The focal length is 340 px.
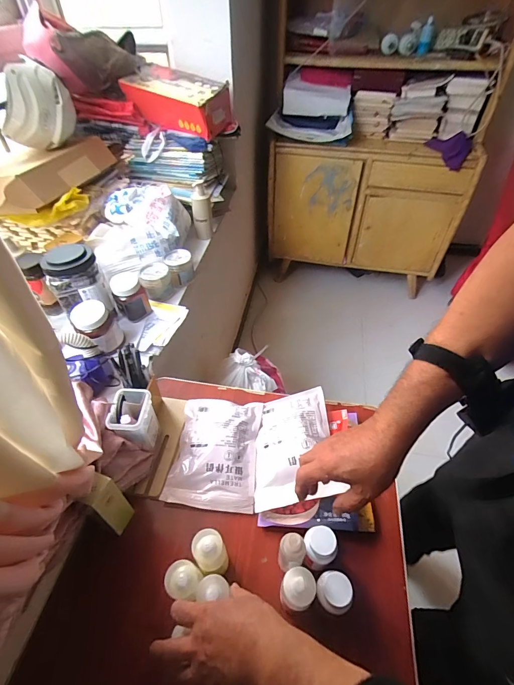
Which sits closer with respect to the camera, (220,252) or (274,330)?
(220,252)

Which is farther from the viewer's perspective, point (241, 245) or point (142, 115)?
point (241, 245)

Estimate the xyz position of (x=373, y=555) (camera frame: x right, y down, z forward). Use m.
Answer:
(0.191, 0.348, 0.558)

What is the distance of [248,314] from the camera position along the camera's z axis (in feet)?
7.286

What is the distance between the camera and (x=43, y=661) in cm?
53.6

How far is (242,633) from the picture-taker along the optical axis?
34.6cm

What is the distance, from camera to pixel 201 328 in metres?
2.114

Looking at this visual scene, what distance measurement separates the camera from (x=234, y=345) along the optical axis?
7.493 feet

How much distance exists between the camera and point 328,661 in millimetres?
292

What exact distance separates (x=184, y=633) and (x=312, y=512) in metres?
0.258

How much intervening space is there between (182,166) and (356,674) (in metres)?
1.299

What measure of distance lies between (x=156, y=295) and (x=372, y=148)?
1.402 metres

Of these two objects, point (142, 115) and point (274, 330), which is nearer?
point (142, 115)

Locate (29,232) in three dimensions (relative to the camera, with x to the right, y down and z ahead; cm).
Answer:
(-67.8, -32.8, 102.0)

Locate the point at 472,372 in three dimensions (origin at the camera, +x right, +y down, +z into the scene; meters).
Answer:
(0.222, 0.031, 0.351)

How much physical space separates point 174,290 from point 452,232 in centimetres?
163.4

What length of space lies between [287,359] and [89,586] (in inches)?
69.52

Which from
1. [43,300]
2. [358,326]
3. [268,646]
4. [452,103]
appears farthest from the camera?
[358,326]

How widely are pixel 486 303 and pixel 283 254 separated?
1821 mm

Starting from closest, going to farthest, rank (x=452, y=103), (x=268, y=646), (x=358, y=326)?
(x=268, y=646) → (x=452, y=103) → (x=358, y=326)

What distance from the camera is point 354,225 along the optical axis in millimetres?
1884

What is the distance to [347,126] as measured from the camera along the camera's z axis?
160.5cm

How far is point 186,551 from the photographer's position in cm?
61.6
